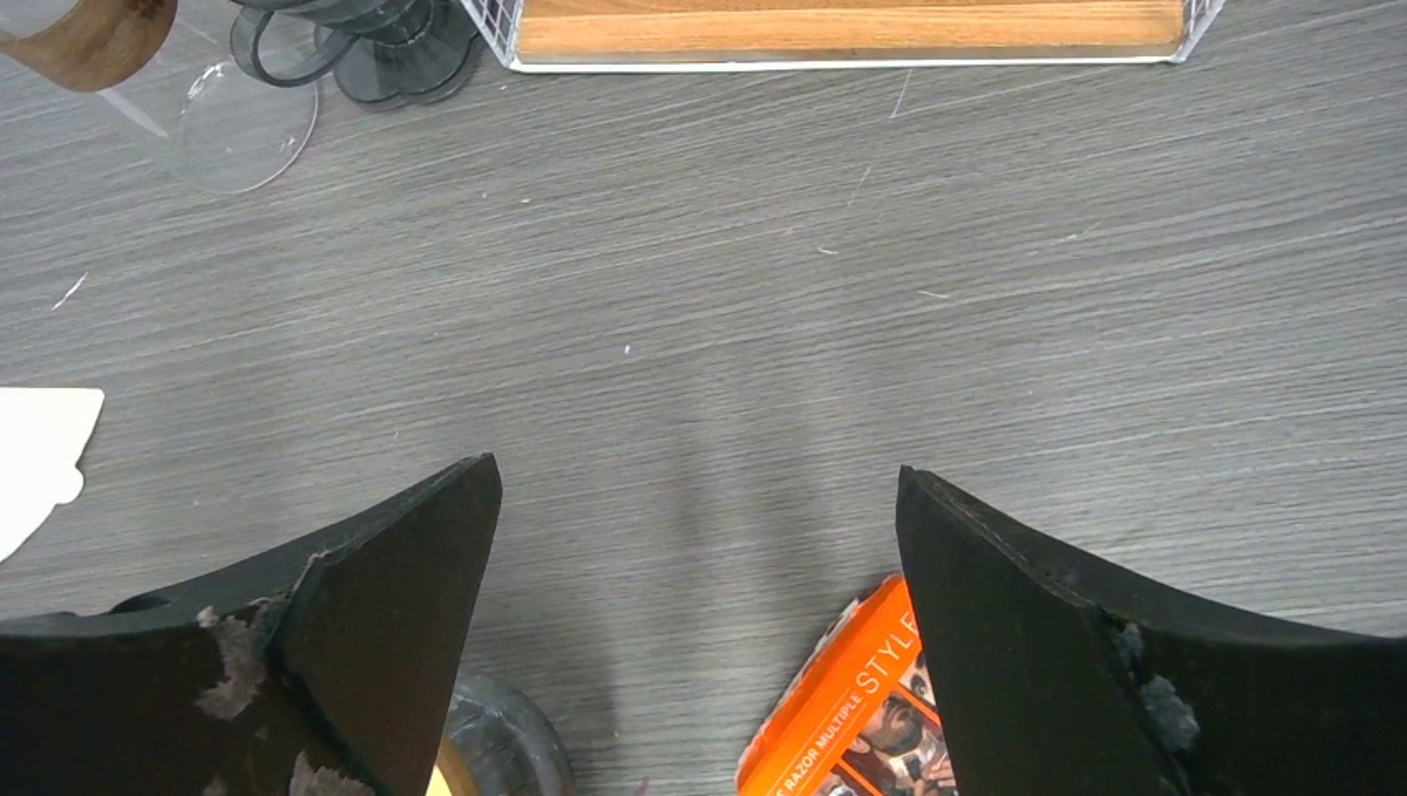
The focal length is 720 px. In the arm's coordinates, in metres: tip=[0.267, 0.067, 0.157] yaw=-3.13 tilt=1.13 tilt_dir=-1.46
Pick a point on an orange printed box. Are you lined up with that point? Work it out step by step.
Orange printed box: at (847, 742)
Going straight down, the gripper lands at: (775, 526)
Gap right in the picture ≈ 0.026 m
Gap up in the picture ≈ -0.075 m
Picture right, in the arm's axes = (cos(yaw), sin(yaw)) = (cos(-3.13), sin(-3.13)) = (-1.000, -0.012)
Picture up, in the arm's axes = (-sin(yaw), cos(yaw)) = (0.012, -1.000)
Move = gap right * picture right + gap up * picture up = 0.026 * (-1.000, -0.012) + (-0.075) * (0.012, -1.000) = (-0.027, 0.075) m
New position = tip + move = (0.267, 0.067) + (-0.027, 0.075) = (0.240, 0.142) m
Distance to move = sqrt((-0.027)^2 + 0.075^2) = 0.080 m
Lined up (within 0.02 m)? 0.080 >= 0.02, so no
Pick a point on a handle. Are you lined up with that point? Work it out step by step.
Handle: at (246, 32)
Going straight down, the gripper lands at: (775, 526)
Gap right in the picture ≈ -0.205 m
Gap up in the picture ≈ 0.197 m
Picture right, in the arm's axes = (cos(yaw), sin(yaw)) = (cos(-3.13), sin(-3.13)) = (-1.000, -0.012)
Picture up, in the arm's axes = (-sin(yaw), cos(yaw)) = (0.012, -1.000)
Move = gap right * picture right + gap up * picture up = -0.205 * (-1.000, -0.012) + 0.197 * (0.012, -1.000) = (0.207, -0.195) m
New position = tip + move = (0.267, 0.067) + (0.207, -0.195) = (0.474, -0.128) m
Distance to move = sqrt(0.207^2 + (-0.195)^2) = 0.284 m
Lined up (within 0.02 m)? 0.284 >= 0.02, so no
